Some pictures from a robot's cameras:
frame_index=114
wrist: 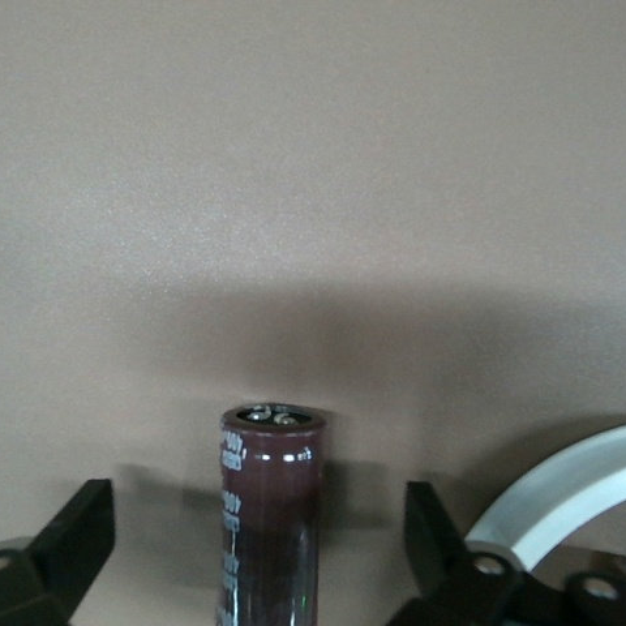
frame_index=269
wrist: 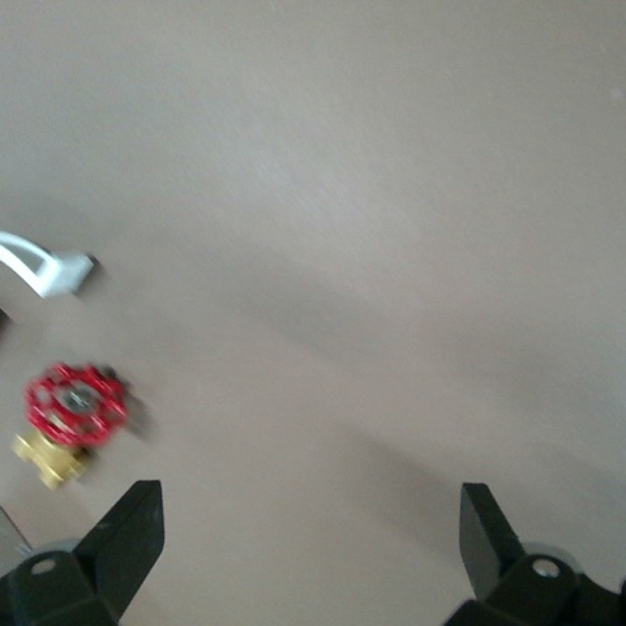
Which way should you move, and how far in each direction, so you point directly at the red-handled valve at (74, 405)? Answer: That's 13.5 centimeters to the left and 0.6 centimeters up.
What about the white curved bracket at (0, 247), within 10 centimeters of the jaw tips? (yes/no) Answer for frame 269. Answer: no
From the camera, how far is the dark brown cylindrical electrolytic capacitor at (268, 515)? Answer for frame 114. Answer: Approximately 13.4 centimeters.
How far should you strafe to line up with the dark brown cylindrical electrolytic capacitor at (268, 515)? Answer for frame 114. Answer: Just about 0.5 centimeters to the right.
